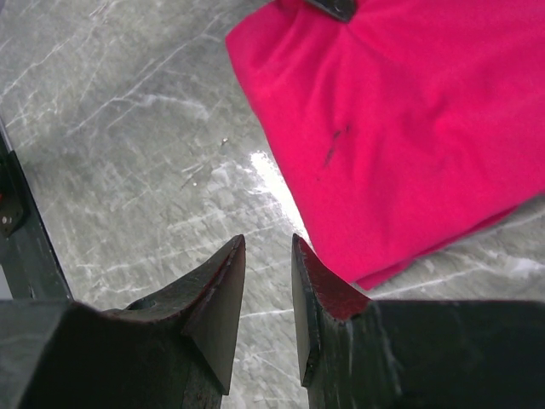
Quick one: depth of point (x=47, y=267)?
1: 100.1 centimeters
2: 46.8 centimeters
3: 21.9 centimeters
2
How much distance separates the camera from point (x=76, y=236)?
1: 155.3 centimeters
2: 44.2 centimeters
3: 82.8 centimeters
2
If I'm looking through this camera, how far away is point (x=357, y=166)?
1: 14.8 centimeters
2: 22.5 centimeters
2
